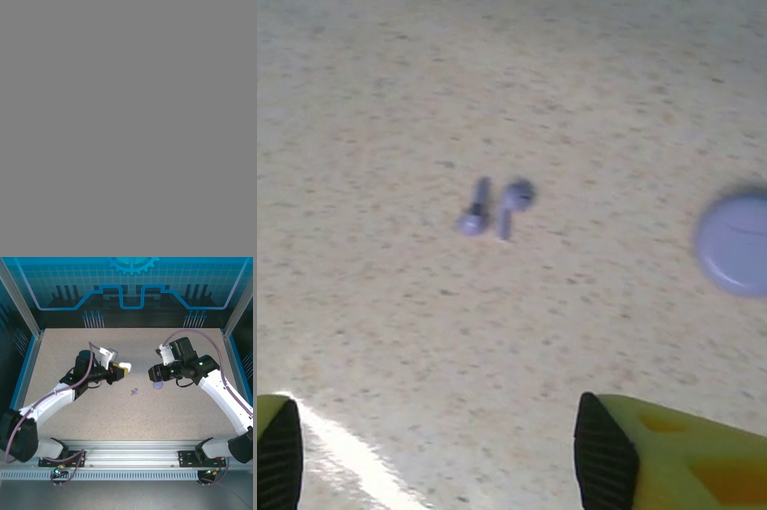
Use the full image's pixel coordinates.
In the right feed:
The approach-axis offset between the TCP and the flat round purple disc at (x=752, y=241) is 174 millimetres.
The horizontal offset in the image from the tool tip to the flat round purple disc at (x=752, y=241) is 148 millimetres right.
